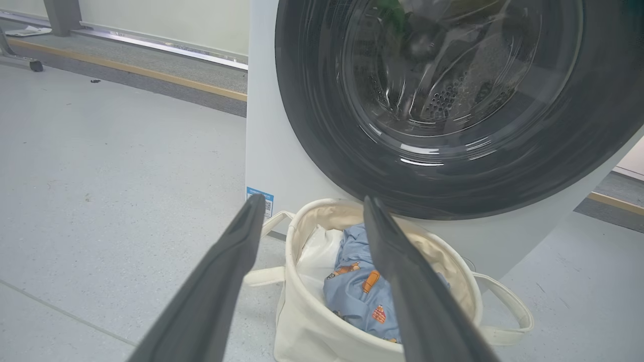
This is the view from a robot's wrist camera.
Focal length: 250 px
How far into the scene is the basket at (312, 331), counting from the camera?
(a) 0.454 m (b) 0.303 m (c) 0.678 m
Answer: b
Give me the depth of the washing machine door at (312, 126).
(a) 0.383 m (b) 0.201 m
Answer: a
What's nearer the camera in this picture, the surface at (521, 346) or the surface at (519, 234)?
(a) the surface at (519, 234) (b) the surface at (521, 346)
Answer: a
Estimate how far from the lens the surface at (86, 219) is.
(a) 1.638 m (b) 0.305 m (c) 0.534 m (d) 0.935 m
Answer: c
closest to cam between the surface at (395, 199) and the surface at (297, 46)?
(a) the surface at (297, 46) (b) the surface at (395, 199)
Answer: a
Where along the depth axis is the white washing machine at (266, 151), counting from the camera?
(a) 0.461 m (b) 0.661 m
Answer: a
Of the surface at (123, 71) and the surface at (499, 138), which one is farther from the camera?
(a) the surface at (499, 138) (b) the surface at (123, 71)
Answer: b
How far does the basket at (312, 331) sit from the washing machine door at (312, 126)?
(a) 0.281 m (b) 0.141 m
Answer: a
